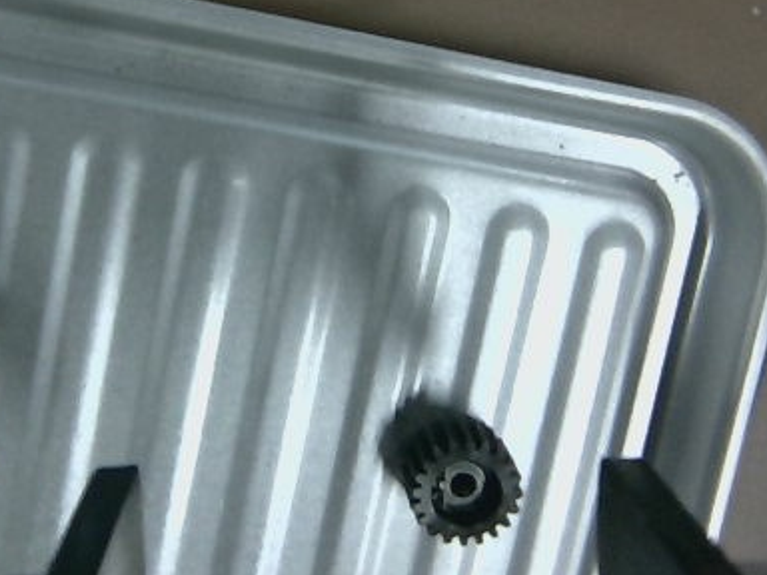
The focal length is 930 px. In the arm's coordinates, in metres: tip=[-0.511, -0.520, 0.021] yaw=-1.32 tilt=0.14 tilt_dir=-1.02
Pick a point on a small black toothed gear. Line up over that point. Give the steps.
Small black toothed gear: pixel (456, 472)
Spot straight below the gripper: (341, 445)
Gap right in the image ≈ 0.021 m
Gap up in the image ≈ -0.003 m
Image right, in the arm's axes = (cos(yaw), sin(yaw)) = (cos(-1.32), sin(-1.32)) = (0.248, -0.969)
Image up, in the arm's axes = (-sin(yaw), cos(yaw)) = (0.969, 0.248)
Move = gap right × image right + gap up × image up = 0.021 × (0.248, -0.969) + (-0.003) × (0.969, 0.248) = (0.002, -0.021) m
Goal = tip + move = (-0.511, -0.520) + (0.002, -0.021) = (-0.509, -0.541) m
Distance to move = √(0.002² + (-0.021)²) = 0.021 m
Already lined up (within 0.02 m)? 0.021 ≥ 0.02, so no
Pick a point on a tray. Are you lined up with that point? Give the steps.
Tray: pixel (6, 232)
Spot straight below the gripper: (341, 445)
Gap right in the image ≈ -0.063 m
Gap up in the image ≈ 0.046 m
Image right, in the arm's axes = (cos(yaw), sin(yaw)) = (cos(-1.32), sin(-1.32)) = (0.248, -0.969)
Image up, in the arm's axes = (-sin(yaw), cos(yaw)) = (0.969, 0.248)
Move = gap right × image right + gap up × image up = -0.063 × (0.248, -0.969) + 0.046 × (0.969, 0.248) = (0.029, 0.072) m
Goal = tip + move = (-0.511, -0.520) + (0.029, 0.072) = (-0.482, -0.448) m
Distance to move = √(0.029² + 0.072²) = 0.078 m
Lined up (within 0.02 m)? 0.078 ≥ 0.02, so no
